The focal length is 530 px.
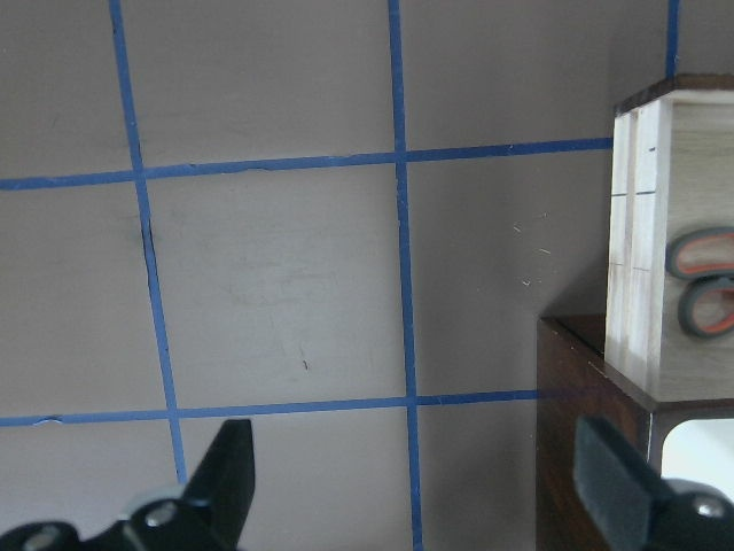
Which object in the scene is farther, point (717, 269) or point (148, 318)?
point (148, 318)

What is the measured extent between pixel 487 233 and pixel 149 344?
343 millimetres

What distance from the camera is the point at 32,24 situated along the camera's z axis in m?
0.476

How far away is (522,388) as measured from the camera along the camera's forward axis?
0.520 m

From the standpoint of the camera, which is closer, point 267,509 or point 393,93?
point 393,93

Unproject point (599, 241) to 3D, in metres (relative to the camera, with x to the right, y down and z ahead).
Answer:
(0.211, -0.031, 0.494)

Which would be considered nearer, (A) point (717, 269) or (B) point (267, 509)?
(A) point (717, 269)

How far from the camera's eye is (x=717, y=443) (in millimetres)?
319

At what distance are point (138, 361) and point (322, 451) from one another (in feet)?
0.666

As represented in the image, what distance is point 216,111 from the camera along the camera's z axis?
19.07 inches

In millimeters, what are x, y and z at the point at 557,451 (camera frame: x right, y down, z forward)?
(168, 160, 480)

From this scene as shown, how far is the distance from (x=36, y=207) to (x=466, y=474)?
0.492 metres

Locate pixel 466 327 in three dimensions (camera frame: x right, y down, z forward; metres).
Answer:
(0.090, 0.051, 0.508)

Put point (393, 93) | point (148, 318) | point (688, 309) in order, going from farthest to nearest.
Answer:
1. point (148, 318)
2. point (393, 93)
3. point (688, 309)

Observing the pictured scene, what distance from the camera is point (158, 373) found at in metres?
0.522

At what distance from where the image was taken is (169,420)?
531 millimetres

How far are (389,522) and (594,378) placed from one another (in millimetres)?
272

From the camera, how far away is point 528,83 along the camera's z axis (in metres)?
0.473

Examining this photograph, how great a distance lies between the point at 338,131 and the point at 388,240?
109 millimetres

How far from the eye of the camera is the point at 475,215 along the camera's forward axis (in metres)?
0.493

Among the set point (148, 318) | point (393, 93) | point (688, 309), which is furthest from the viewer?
point (148, 318)

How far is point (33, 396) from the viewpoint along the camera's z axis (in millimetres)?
530

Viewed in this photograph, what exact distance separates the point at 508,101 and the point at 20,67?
1.463 ft
